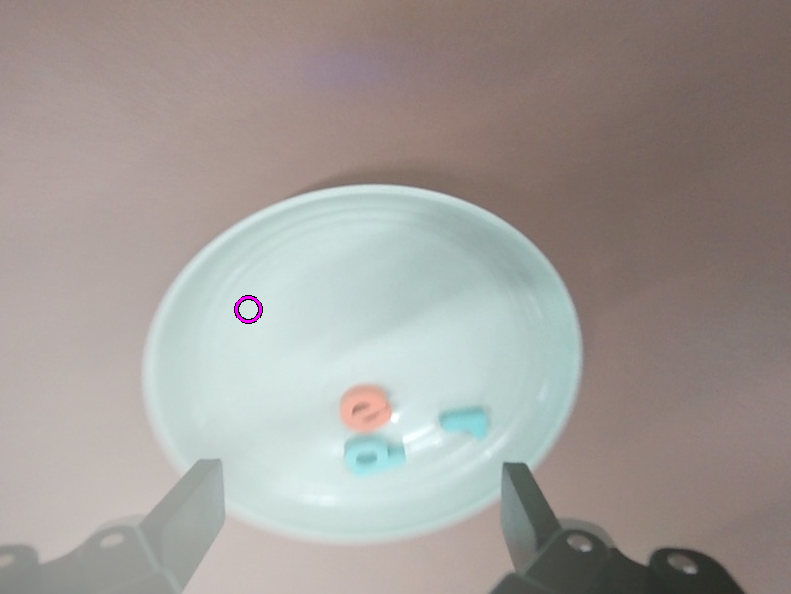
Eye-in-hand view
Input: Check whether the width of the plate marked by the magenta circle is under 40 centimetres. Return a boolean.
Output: true
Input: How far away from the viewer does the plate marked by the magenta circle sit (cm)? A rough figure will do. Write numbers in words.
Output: twenty-two centimetres
